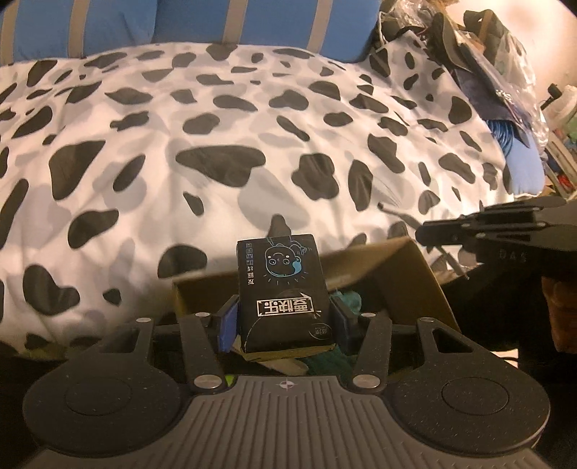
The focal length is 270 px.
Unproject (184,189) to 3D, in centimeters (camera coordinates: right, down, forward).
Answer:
(-10.6, -5.2, 26.2)

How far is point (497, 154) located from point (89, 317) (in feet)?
2.628

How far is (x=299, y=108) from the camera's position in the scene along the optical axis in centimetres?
41.9

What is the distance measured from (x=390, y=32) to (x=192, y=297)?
0.827 meters

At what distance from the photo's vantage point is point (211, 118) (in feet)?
1.128

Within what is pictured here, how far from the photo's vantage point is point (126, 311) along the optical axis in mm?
240

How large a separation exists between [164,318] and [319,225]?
0.203m

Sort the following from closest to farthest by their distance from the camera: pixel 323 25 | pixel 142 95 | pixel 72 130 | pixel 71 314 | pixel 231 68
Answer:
1. pixel 71 314
2. pixel 72 130
3. pixel 142 95
4. pixel 231 68
5. pixel 323 25

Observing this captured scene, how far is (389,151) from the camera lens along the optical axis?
1.315 feet

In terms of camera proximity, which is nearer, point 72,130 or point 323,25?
point 72,130

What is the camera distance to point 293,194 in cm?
30.4

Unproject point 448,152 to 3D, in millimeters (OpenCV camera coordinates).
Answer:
(326, -176, 448)

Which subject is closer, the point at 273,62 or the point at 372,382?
the point at 372,382

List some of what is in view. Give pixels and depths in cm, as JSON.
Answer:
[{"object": "cardboard box", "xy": [404, 274], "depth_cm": 30.0}, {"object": "black pack", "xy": [283, 292], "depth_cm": 13.6}]

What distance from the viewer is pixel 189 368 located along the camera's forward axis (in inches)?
2.56

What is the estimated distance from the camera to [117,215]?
0.224m

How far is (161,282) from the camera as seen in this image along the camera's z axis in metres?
0.237

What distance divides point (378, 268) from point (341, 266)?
7.6cm
